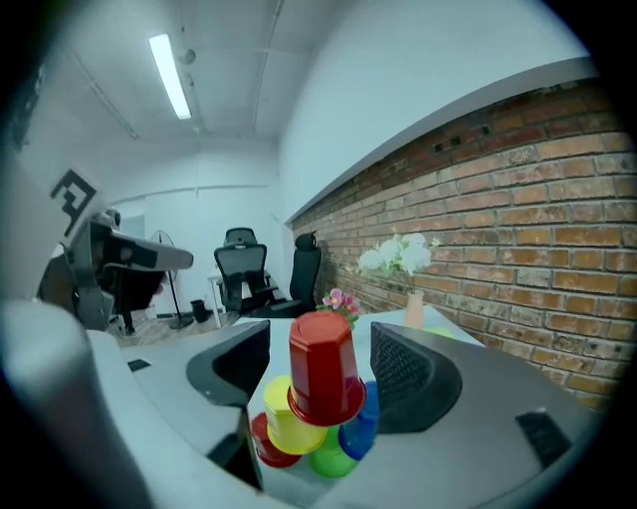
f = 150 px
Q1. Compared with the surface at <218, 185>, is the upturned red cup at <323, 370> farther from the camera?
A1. no

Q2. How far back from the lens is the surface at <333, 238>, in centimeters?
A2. 126.2 cm

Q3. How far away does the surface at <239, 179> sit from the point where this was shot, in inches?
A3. 90.8 in

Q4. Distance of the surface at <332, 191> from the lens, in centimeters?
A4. 119.7 cm

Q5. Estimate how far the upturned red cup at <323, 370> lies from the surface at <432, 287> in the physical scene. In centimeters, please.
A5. 65.9 cm

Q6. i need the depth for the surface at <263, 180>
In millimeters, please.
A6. 2466 mm

